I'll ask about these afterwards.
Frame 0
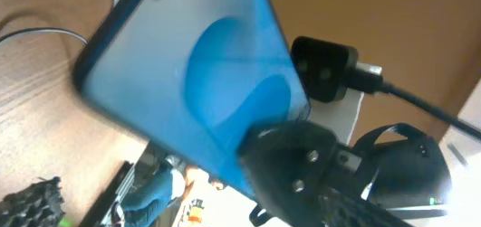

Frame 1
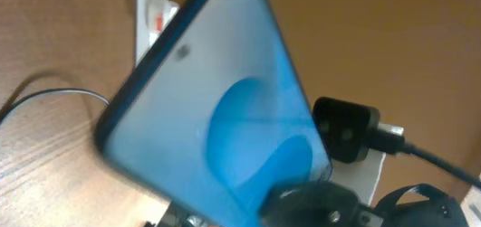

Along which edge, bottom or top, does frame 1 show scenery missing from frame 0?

top

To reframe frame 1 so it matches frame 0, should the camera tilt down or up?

down

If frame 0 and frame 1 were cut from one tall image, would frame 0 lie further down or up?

down

